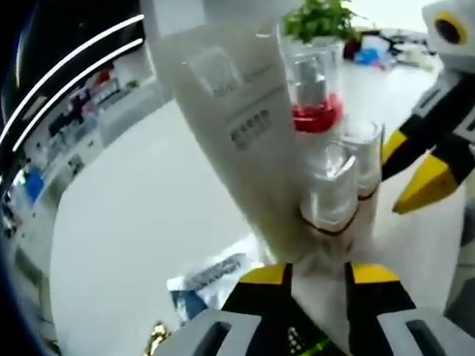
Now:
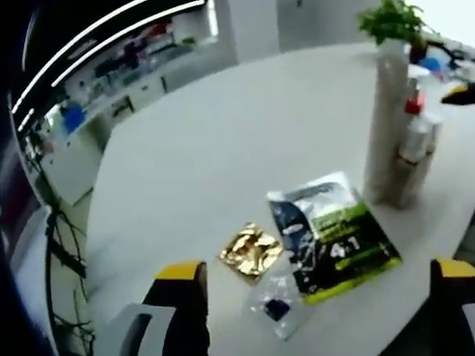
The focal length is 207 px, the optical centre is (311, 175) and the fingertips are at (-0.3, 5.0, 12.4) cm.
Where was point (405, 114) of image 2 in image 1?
[299, 138]
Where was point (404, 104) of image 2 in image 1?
[292, 119]
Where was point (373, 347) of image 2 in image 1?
out of view
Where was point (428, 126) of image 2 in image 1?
[348, 158]
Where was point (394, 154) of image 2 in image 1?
[294, 217]
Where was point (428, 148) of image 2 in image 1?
[361, 191]
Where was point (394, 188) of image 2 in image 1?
[319, 259]
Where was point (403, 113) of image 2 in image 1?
[295, 138]
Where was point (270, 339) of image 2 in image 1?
out of view
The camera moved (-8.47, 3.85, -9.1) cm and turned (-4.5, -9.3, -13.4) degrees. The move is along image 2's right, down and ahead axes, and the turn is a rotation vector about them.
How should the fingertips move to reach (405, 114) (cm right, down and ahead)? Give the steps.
In image 1: (299, 138)
Lens distortion: too large to triangulate
Depth: about 19.8 cm
Right of the camera: about 10.1 cm
Down from the camera: about -6.5 cm
Offset = (right, down, depth) - fingertips = (10.1, -6.5, 19.8) - (-0.3, 5.0, 12.4) = (10.4, -11.5, 7.4) cm
Between the fingers? no
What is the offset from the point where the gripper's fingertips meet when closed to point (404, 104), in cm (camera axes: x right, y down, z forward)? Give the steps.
In image 1: (292, 119)
Lens distortion: too large to triangulate
Depth: about 18.6 cm
Right of the camera: about 9.5 cm
Down from the camera: about -7.3 cm
Offset = (right, down, depth) - fingertips = (9.5, -7.3, 18.6) - (-0.3, 5.0, 12.4) = (9.8, -12.3, 6.2) cm
Between the fingers? no
